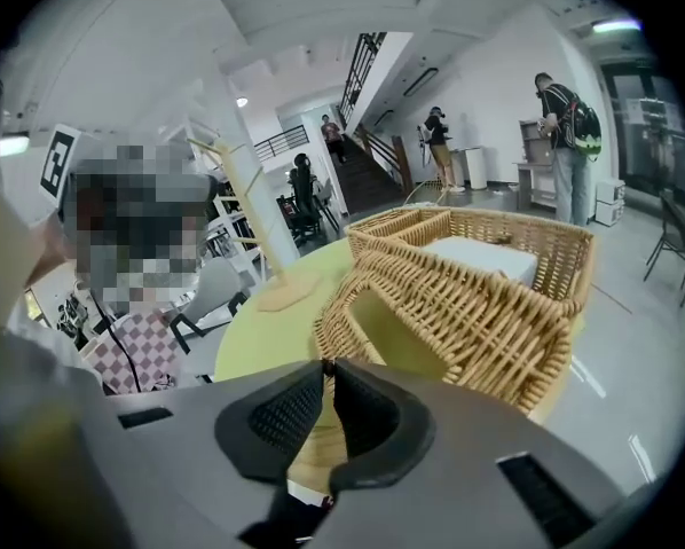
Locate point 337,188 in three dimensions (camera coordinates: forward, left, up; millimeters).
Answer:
(3307, 92, 1749)

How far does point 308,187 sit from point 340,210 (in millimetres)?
1697

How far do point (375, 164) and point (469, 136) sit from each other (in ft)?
7.587

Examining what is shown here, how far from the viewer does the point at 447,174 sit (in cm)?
277.2

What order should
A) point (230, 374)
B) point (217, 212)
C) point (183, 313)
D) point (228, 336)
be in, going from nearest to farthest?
point (230, 374) → point (228, 336) → point (183, 313) → point (217, 212)

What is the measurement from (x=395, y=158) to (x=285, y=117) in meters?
5.122

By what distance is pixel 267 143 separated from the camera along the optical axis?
5.449 metres

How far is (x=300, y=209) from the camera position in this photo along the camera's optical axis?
193.5 cm

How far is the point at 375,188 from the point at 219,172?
10.941 feet

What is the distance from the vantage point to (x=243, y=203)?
0.944 feet

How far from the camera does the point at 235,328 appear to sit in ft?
0.979

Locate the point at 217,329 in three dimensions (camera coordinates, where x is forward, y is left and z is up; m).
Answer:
(0.873, 0.754, -0.336)

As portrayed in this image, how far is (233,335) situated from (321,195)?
236.4 cm

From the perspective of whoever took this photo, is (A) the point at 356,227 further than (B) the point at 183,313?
No

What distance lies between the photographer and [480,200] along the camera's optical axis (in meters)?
1.932

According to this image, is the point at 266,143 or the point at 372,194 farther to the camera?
the point at 266,143

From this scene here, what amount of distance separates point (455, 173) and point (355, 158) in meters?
2.578

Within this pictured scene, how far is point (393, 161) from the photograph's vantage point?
357.5 centimetres

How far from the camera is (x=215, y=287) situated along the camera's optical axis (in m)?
0.841

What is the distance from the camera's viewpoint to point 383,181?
3.805 m

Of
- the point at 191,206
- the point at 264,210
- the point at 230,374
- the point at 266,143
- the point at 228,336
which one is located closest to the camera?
the point at 191,206

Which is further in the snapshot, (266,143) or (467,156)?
(266,143)

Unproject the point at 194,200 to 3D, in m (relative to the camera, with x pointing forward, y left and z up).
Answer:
(0.105, 0.118, 0.060)
